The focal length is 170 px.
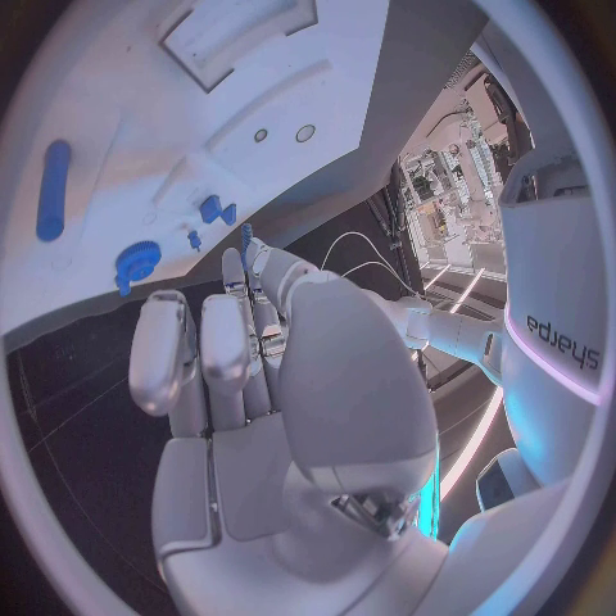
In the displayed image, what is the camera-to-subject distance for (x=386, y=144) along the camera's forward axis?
239mm

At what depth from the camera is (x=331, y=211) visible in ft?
1.698

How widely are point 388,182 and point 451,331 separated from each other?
47.1 cm

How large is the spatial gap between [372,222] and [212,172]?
646mm

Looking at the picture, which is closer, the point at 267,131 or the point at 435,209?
the point at 267,131

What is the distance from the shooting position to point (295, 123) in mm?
128

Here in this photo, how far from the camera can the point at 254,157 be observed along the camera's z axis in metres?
0.145

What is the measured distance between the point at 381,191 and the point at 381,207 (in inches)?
2.49

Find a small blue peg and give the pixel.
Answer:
(245, 236)

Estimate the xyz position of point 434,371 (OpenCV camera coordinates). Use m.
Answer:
(2.889, 1.124, 3.041)

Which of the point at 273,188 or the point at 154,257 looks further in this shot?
the point at 273,188

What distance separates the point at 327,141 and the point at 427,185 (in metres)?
3.511

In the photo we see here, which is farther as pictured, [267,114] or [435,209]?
[435,209]

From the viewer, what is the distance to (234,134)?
10.8 cm

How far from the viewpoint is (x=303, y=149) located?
0.563ft

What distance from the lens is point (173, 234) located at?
17.8cm

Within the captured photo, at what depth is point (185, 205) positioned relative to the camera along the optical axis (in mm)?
148

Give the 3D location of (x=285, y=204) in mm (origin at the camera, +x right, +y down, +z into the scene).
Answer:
(-32, -158, 310)
